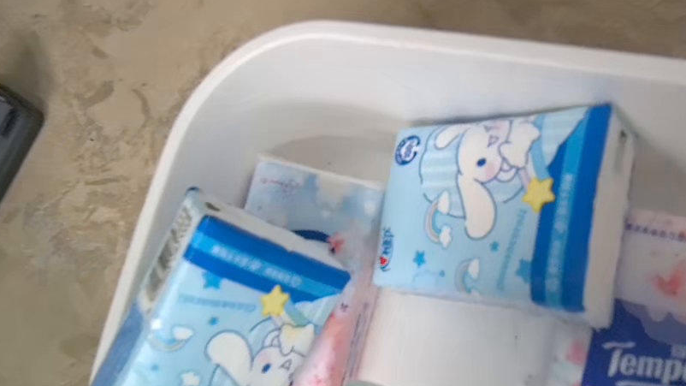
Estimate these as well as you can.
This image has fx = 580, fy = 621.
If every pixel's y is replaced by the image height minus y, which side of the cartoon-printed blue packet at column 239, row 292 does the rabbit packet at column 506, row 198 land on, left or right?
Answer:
Right
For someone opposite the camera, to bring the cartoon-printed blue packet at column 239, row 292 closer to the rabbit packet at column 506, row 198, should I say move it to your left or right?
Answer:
Left
